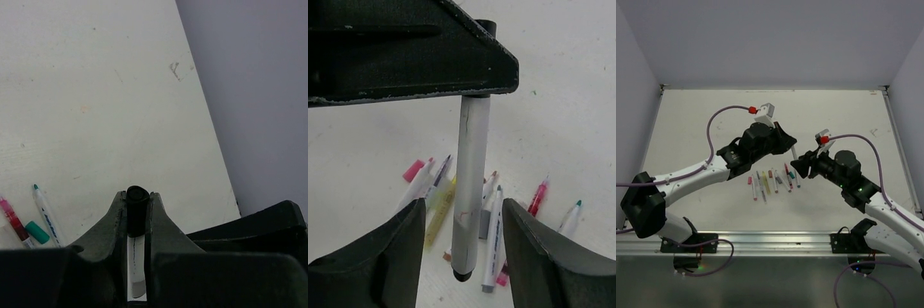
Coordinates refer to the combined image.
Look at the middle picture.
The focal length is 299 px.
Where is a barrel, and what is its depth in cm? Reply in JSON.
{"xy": [471, 159], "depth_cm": 12.7}
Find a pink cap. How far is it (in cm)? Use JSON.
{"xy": [413, 170], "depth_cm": 38.2}
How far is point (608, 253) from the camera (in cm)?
27.7
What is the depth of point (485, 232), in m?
0.319
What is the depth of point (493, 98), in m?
0.397
